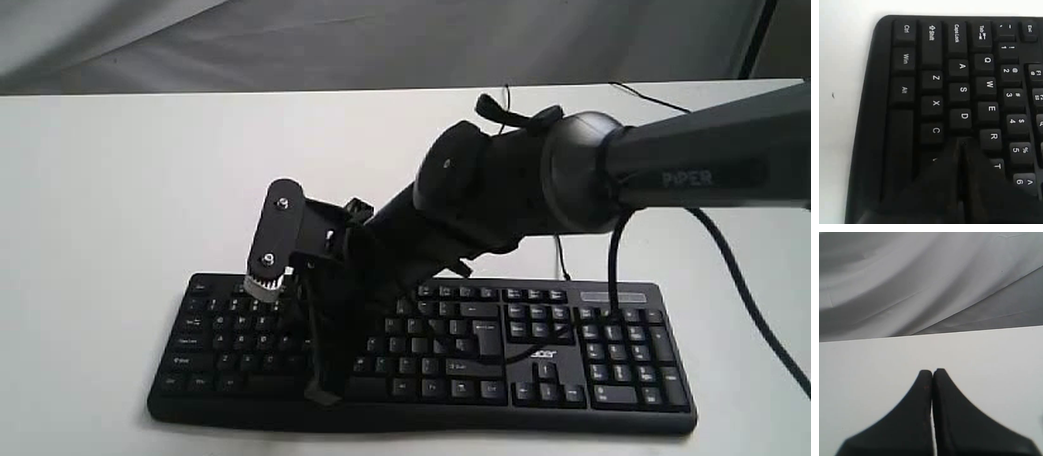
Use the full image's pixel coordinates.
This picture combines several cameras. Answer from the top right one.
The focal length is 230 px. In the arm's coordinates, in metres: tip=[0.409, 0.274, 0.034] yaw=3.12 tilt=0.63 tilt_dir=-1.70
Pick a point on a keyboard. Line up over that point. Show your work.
Keyboard: at (935, 70)
Going straight down, the gripper lands at: (957, 166)
Gap right in the image ≈ -0.016 m
Gap up in the image ≈ 0.066 m
Image right, in the arm's axes = (cos(yaw), sin(yaw)) = (cos(3.12), sin(3.12)) = (-1.000, 0.022)
Image up, in the arm's axes = (-sin(yaw), cos(yaw)) = (-0.022, -1.000)
Move = gap right × image right + gap up × image up = -0.016 × (-1.000, 0.022) + 0.066 × (-0.022, -1.000) = (0.015, -0.066) m
Target = tip + move = (0.409, 0.274) + (0.015, -0.066) = (0.424, 0.208) m
Distance to move = √(0.015² + (-0.066)²) = 0.068 m
Lined up to begin with (within 0.02 m)? 0.068 ≥ 0.02, so no
